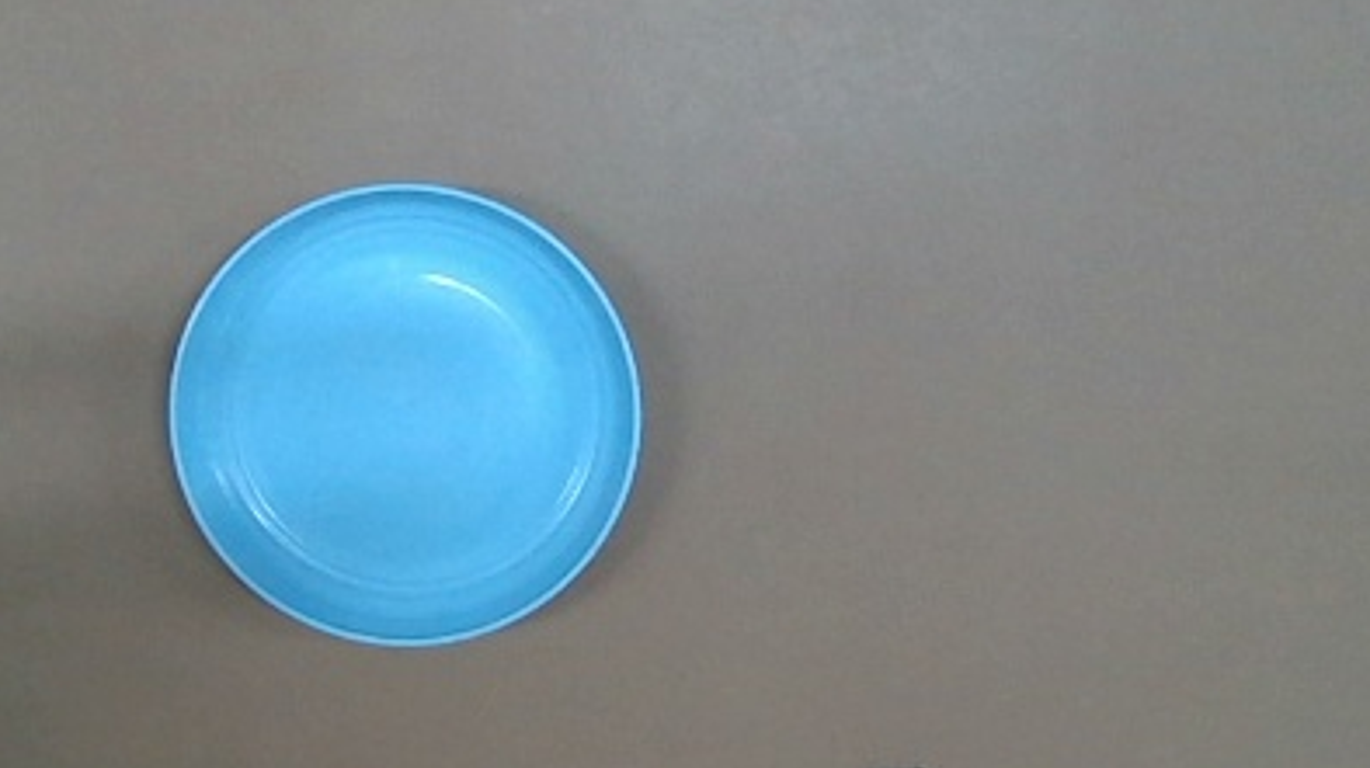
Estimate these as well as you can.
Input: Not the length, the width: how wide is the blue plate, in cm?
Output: 20.0
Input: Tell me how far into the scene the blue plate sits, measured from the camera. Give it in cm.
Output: 58.4
